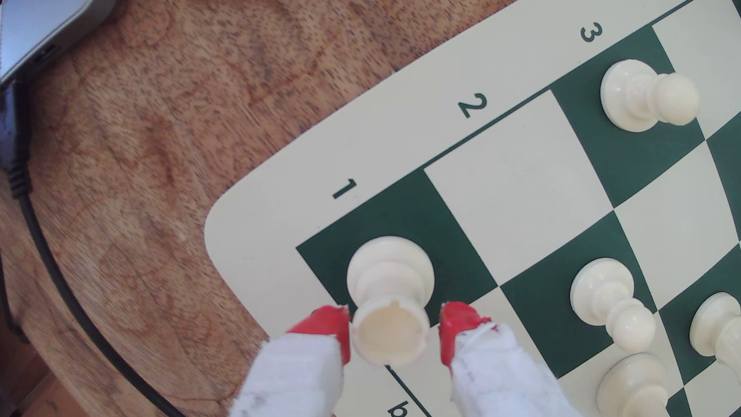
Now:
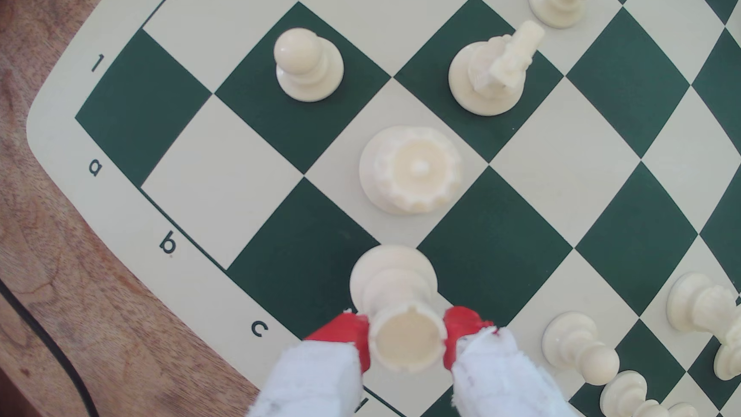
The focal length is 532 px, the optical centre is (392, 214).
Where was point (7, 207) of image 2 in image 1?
[156, 306]
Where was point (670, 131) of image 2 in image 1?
out of view
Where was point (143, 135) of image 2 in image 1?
hidden
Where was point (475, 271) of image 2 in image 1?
out of view
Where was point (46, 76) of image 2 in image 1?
[251, 172]
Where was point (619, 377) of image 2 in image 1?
out of view
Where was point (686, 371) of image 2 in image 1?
out of view
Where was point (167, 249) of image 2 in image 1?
[394, 408]
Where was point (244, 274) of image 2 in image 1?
out of view
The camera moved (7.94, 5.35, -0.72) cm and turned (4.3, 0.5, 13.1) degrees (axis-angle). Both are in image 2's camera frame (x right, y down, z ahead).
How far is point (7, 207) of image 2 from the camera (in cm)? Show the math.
In image 1: (156, 306)
Lens distortion: too large to triangulate
Depth ≈ 13.9 cm
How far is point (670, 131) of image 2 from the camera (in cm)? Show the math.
In image 1: out of view, so can't triangulate
Depth ≈ 14.4 cm
